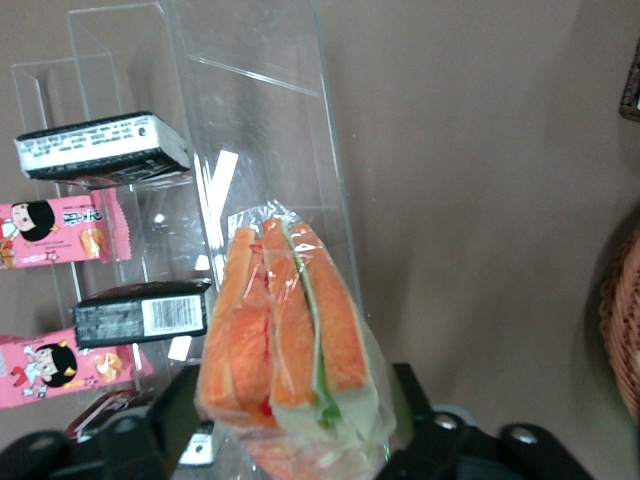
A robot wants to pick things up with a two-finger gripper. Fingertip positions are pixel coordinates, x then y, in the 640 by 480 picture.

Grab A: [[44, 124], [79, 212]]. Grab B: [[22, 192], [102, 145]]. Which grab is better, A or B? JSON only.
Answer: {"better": "A", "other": "finger_hits_object"}

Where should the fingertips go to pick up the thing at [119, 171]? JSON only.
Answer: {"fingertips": [[108, 114], [126, 198]]}

